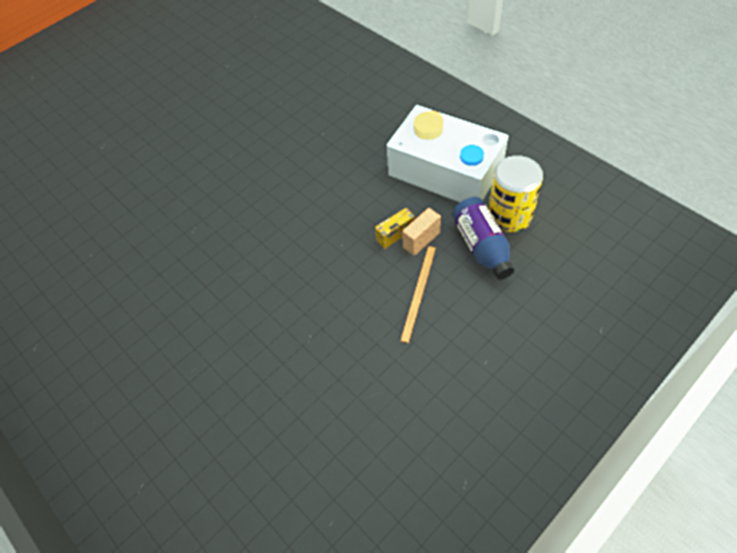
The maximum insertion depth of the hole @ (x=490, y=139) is 1.6 cm.
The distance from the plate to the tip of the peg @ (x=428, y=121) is 1.9 cm.
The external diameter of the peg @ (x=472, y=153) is 4.1 cm.
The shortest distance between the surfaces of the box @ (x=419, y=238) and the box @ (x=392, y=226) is 1.1 cm.
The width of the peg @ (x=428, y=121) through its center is 5.3 cm.
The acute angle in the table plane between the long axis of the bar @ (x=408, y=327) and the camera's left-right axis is 73 degrees.
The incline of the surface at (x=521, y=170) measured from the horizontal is 0 degrees.
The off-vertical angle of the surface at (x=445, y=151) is 90 degrees.
